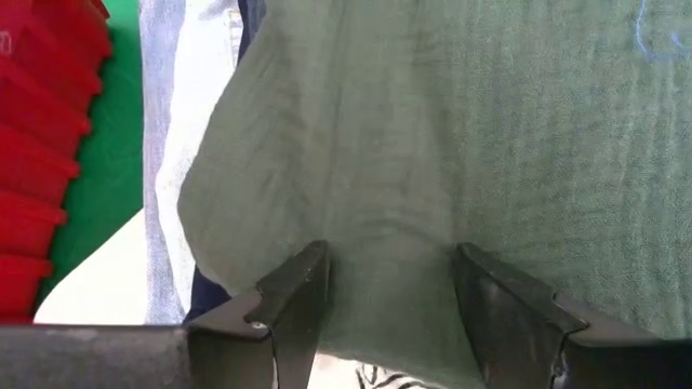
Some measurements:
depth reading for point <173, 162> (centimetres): 15.9
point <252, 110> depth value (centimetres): 12.9
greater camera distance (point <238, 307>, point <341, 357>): point <341, 357>
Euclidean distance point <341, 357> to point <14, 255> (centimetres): 19.5
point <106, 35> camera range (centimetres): 25.5
